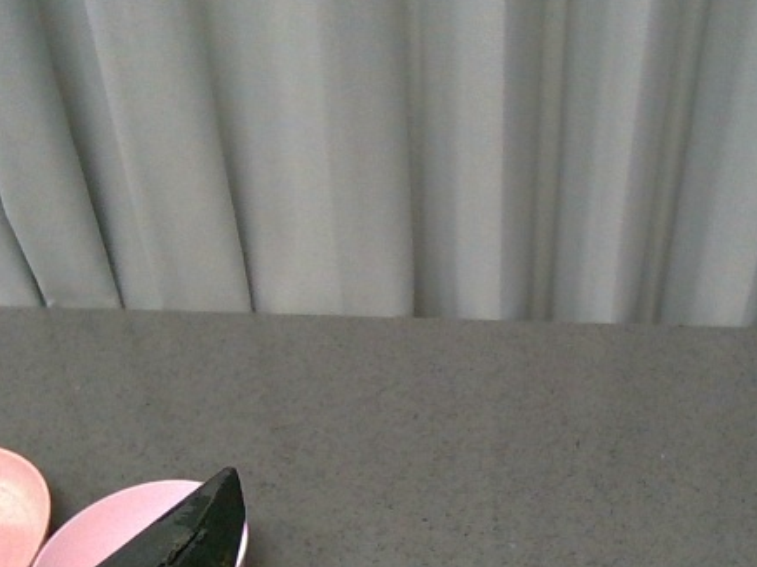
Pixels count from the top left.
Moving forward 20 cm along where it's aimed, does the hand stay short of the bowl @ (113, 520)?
Yep
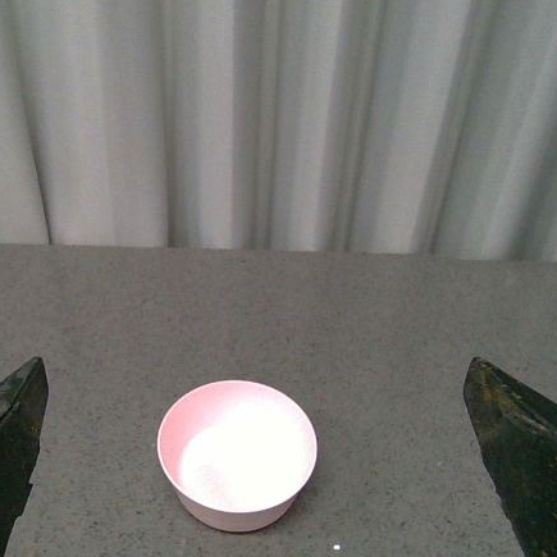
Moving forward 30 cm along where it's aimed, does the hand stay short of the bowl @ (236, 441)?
Nope
